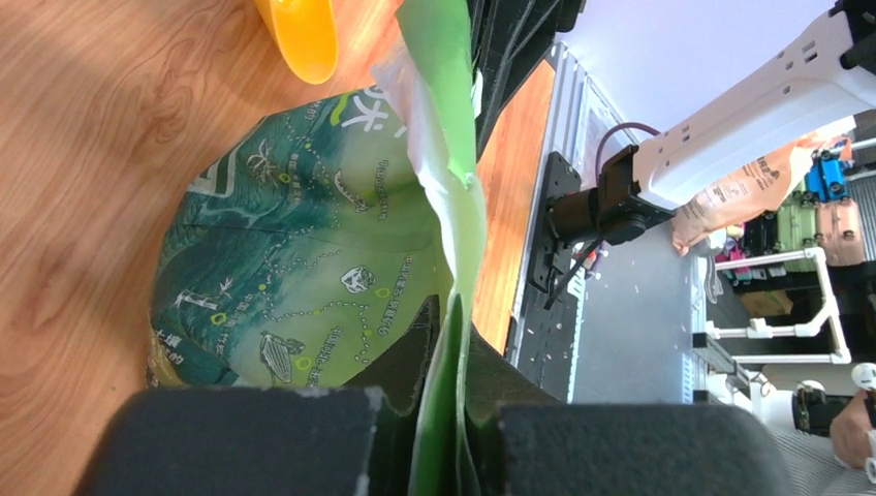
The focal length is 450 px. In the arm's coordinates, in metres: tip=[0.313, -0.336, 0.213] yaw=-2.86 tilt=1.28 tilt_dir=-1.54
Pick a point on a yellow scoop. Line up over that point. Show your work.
Yellow scoop: pixel (300, 33)
Going straight down, the gripper lands at: (395, 313)
Offset right in the image ≈ -0.005 m
Offset up in the image ≈ 0.226 m
Image right, in the arm's axes = (cos(yaw), sin(yaw)) = (cos(-2.86), sin(-2.86)) = (-0.961, -0.278)
Image up, in the arm's axes = (-sin(yaw), cos(yaw)) = (0.278, -0.961)
Move = offset right × image right + offset up × image up = -0.005 × (-0.961, -0.278) + 0.226 × (0.278, -0.961) = (0.068, -0.216) m
New position = tip + move = (0.313, -0.336) + (0.068, -0.216) = (0.381, -0.552) m
Length of the move = √(0.068² + (-0.216)²) = 0.226 m
Lined up before the move (within 0.02 m)? 0.226 ≥ 0.02, so no
